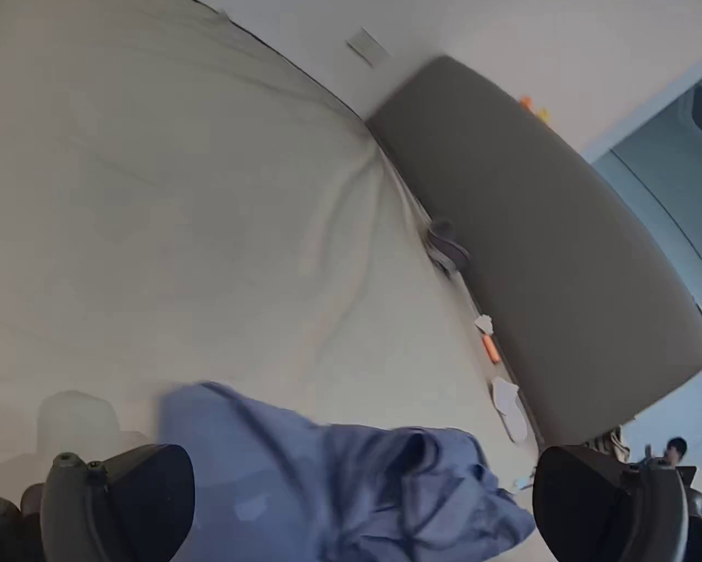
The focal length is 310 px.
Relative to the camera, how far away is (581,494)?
49 millimetres

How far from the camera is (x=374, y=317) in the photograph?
40.0 centimetres

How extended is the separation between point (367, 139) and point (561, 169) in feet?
2.21

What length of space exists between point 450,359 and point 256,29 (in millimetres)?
1299

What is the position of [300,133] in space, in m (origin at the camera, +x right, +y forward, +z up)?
(-0.107, 0.597, 0.302)

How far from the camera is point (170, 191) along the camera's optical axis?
0.851 ft

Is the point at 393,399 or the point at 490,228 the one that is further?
the point at 490,228

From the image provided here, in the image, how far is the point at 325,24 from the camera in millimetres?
979

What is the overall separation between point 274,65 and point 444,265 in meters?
0.80

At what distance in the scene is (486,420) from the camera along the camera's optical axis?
47.2cm

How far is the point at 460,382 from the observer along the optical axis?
475mm

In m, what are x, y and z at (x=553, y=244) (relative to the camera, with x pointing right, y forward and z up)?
(0.503, 0.673, 0.096)

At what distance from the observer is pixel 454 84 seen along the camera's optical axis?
1037 mm

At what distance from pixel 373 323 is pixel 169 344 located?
0.25m

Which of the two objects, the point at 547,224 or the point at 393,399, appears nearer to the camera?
the point at 393,399

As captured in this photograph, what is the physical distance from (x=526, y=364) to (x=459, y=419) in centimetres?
36.5

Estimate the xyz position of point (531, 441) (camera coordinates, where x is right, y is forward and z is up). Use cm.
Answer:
(40.4, 56.5, -35.9)

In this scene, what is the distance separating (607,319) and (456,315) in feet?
1.18

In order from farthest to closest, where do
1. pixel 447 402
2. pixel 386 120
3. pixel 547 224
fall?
pixel 386 120 → pixel 547 224 → pixel 447 402

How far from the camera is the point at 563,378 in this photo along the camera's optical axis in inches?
22.92

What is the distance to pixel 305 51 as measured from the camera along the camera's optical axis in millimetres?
1061

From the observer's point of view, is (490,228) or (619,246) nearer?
(619,246)

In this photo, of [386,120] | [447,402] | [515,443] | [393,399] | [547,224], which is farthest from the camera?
[386,120]
